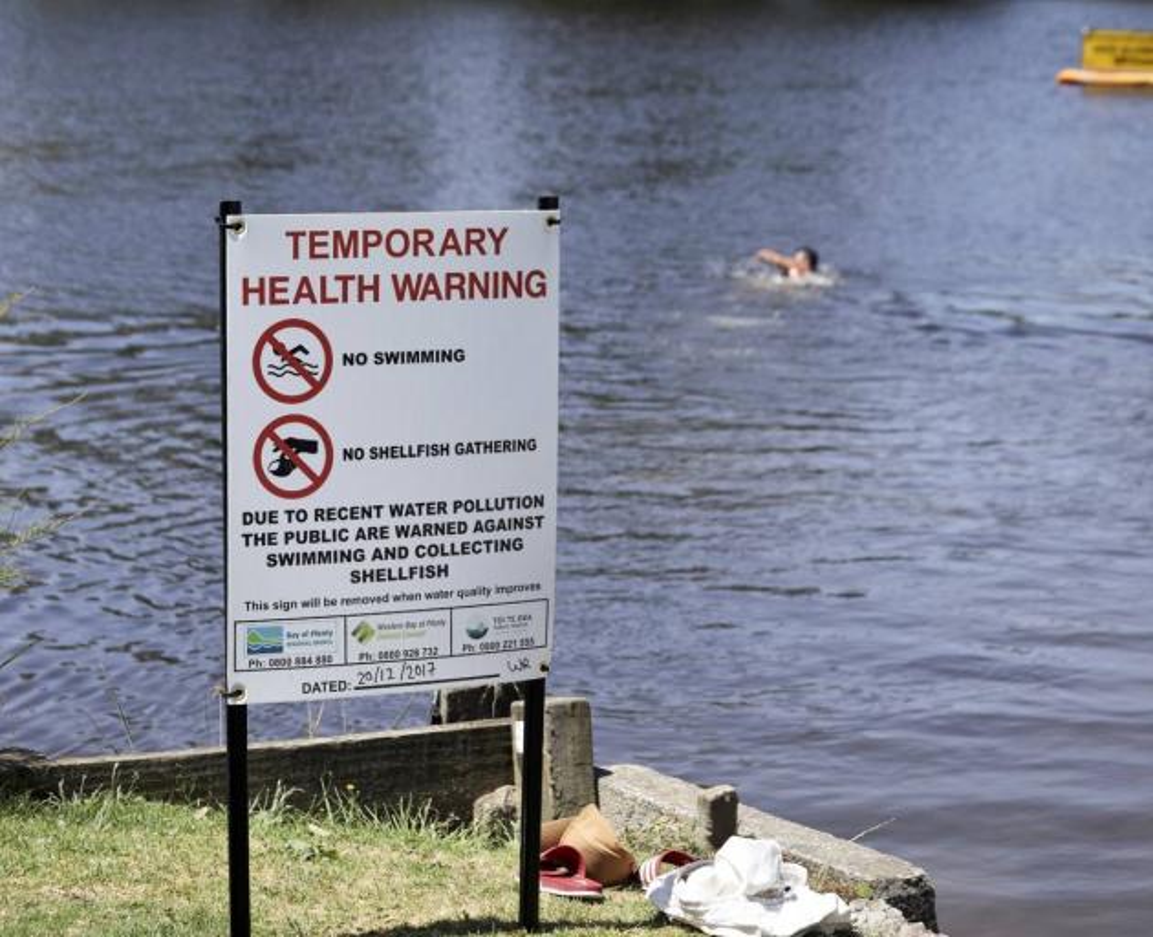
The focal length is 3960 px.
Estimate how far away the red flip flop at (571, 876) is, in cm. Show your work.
Endpoints: (539, 887), (603, 887)
True size ≈ 19.6 cm
Apparent size = 603 − 539 = 64 px
Distance = focal length × true size ÷ apparent size = 3960 × 19.6 ÷ 64 = 1212.8 cm
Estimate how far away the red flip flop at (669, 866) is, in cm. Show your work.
Endpoints: (639, 883), (693, 855)
True size ≈ 18.4 cm
Apparent size = √((693 − 639)² + (883 − 855)²) = 61 px
Distance = focal length × true size ÷ apparent size = 3960 × 18.4 ÷ 61 = 1194.5 cm
